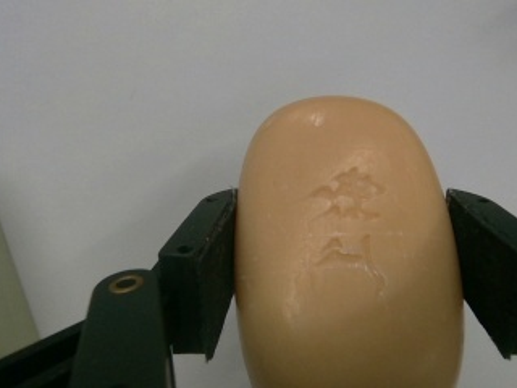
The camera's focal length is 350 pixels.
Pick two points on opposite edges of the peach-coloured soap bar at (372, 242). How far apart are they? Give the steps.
Physical size ≈ 5.2 cm
Endpoints: (236, 242), (453, 242)
Apparent size = 453 − 236 = 217 px
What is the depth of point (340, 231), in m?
0.078
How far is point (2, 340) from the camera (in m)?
0.122
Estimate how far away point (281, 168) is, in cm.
8.7
